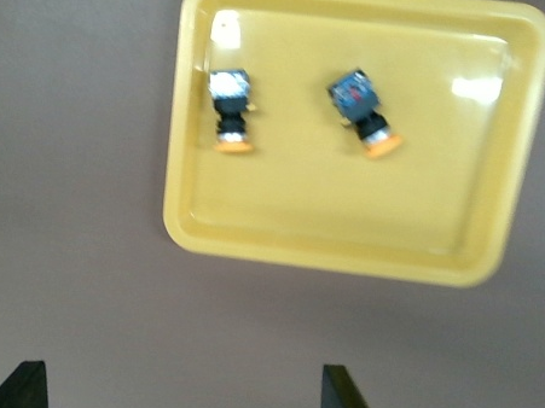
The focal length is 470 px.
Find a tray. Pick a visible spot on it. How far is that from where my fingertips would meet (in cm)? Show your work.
Where the fingertips would meet: at (188, 374), depth ~ 16.4 cm
Tray: at (337, 256), depth ~ 47.4 cm
Forward = object depth - fingertip depth = 47.4 - 16.4 = 31.0 cm
Right of the fingertips ~ 13.1 cm
Down from the fingertips ~ -0.7 cm
Straight-line distance = sqrt(forward**2 + right**2 + down**2) = sqrt(31.0**2 + 13.1**2 + (-0.7)**2) = 33.7 cm
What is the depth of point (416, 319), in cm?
49.9
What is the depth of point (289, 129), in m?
0.47
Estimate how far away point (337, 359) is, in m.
0.52
